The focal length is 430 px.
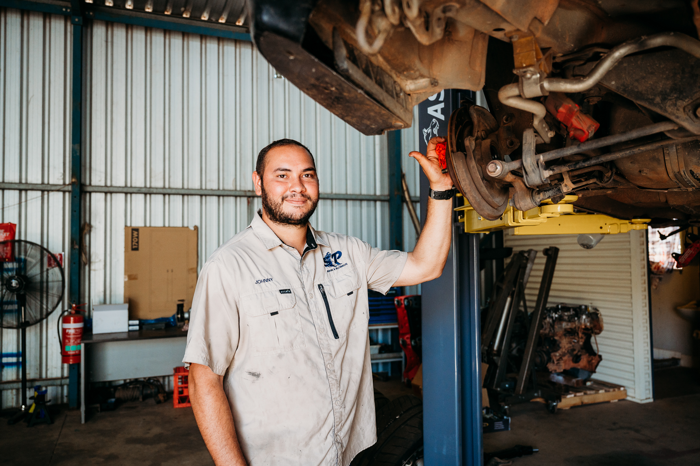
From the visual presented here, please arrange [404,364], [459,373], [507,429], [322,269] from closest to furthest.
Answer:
[322,269]
[459,373]
[507,429]
[404,364]

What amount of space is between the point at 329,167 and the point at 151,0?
2.93 m

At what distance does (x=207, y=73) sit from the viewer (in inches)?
224

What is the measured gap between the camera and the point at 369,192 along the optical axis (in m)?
6.36

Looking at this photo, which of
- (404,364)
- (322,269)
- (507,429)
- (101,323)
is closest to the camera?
(322,269)

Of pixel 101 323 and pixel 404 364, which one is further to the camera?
pixel 404 364

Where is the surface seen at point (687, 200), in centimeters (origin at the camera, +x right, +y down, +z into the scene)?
(149, -15, 191)

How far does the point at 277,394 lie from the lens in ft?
4.51

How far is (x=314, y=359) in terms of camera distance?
1.44 meters

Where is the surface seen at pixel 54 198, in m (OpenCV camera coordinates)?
(-3.41, -0.39, 5.02)

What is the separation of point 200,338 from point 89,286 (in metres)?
4.66

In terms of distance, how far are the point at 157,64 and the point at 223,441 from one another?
5408 millimetres

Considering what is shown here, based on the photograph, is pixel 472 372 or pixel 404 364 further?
pixel 404 364

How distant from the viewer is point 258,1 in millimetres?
799

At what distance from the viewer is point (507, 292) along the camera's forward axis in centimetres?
457

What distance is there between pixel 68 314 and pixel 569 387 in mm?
5602

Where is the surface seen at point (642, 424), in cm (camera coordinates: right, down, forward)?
(273, 179, 406)

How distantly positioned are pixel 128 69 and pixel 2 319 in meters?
3.14

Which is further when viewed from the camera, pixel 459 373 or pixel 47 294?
pixel 47 294

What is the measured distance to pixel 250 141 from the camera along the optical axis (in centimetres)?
581

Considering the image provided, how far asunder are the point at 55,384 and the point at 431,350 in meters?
4.72

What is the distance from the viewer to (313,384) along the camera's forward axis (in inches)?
55.7

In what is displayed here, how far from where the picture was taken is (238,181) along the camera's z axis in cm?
573
